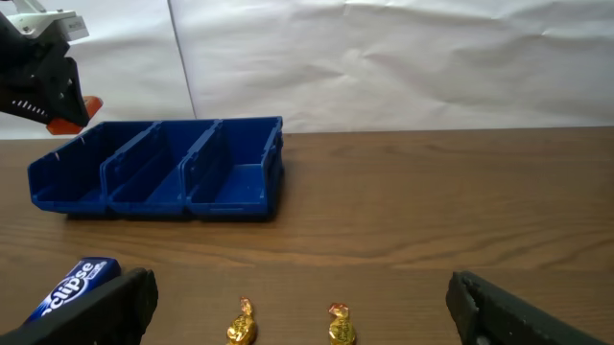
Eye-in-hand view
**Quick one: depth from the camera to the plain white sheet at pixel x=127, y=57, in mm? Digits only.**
564

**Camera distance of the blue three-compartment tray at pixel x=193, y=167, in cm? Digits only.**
37.7

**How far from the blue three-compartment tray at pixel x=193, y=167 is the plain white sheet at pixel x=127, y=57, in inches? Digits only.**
13.1

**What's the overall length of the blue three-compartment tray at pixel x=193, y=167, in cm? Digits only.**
31.1

